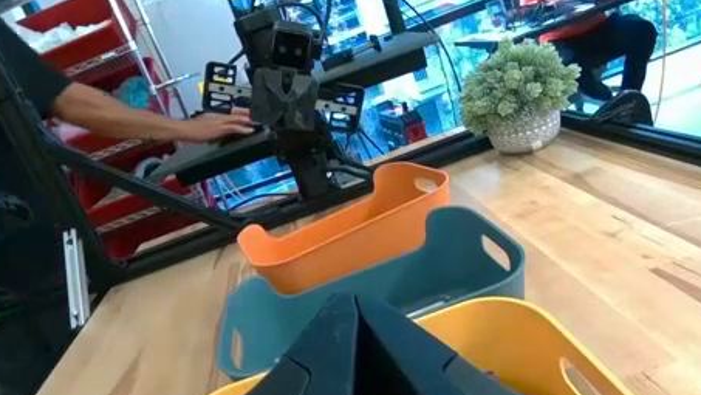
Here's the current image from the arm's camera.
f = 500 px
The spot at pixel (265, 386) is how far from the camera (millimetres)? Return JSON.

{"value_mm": 64}

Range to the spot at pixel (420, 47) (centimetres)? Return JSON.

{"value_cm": 119.0}

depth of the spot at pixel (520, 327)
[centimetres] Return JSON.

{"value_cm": 27.6}

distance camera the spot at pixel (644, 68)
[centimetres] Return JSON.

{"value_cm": 280.8}

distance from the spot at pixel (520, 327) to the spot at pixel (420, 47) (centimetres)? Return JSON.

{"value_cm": 100.5}

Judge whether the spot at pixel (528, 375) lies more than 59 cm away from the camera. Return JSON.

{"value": false}

